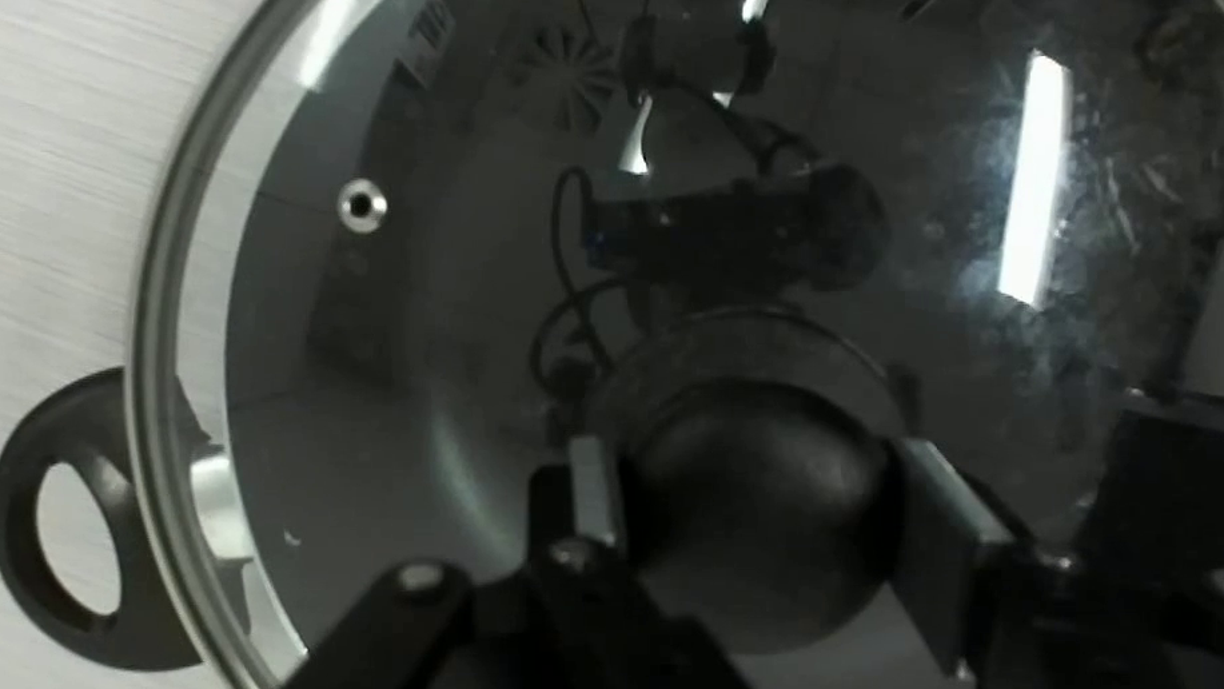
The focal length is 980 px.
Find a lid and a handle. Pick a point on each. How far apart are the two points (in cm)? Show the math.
Lid: pixel (933, 155), depth ≈ 19.8 cm
Handle: pixel (132, 638), depth ≈ 26.7 cm
Offset in the image plane ≈ 22.4 cm
Depth offset = 26.7 - 19.8 = 6.9 cm
Distance = √(offset in the image plane² + depth offset²) = √(22.4² + 6.9²) = 23.4 cm
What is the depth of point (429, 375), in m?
0.22
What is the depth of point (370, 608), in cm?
11.2
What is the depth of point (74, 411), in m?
0.25
